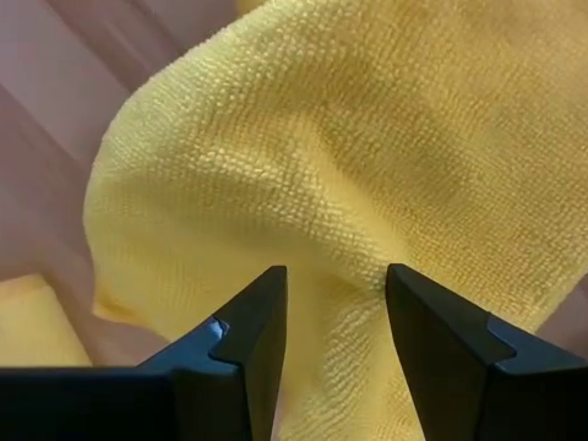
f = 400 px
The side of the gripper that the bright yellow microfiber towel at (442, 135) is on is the right.
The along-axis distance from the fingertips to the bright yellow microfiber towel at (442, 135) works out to 1.0 cm.
